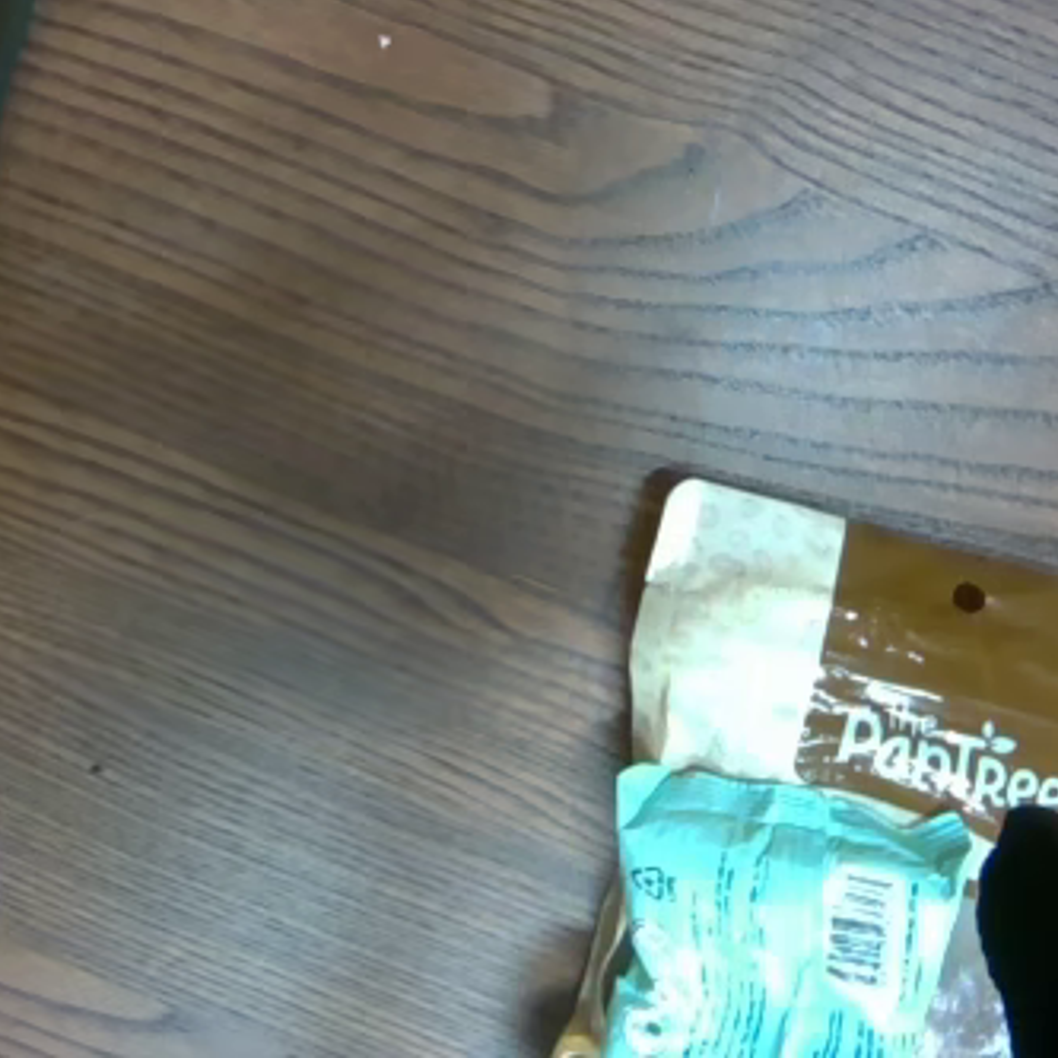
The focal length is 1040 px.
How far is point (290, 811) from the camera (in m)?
0.294
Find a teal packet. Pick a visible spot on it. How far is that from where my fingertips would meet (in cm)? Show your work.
Where the fingertips would meet: pixel (461, 854), depth ≈ 9.5 cm
Teal packet: pixel (795, 897), depth ≈ 23.6 cm
Ahead = object depth - fingertip depth = 23.6 - 9.5 = 14.1 cm
Right of the fingertips ≈ 7.5 cm
Down from the fingertips ≈ 6.0 cm
Total distance = sqrt(ahead^2 + right^2 + down^2) = sqrt(14.1^2 + 7.5^2 + 6.0^2) = 17.1 cm
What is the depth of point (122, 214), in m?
0.267
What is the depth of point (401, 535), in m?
0.277
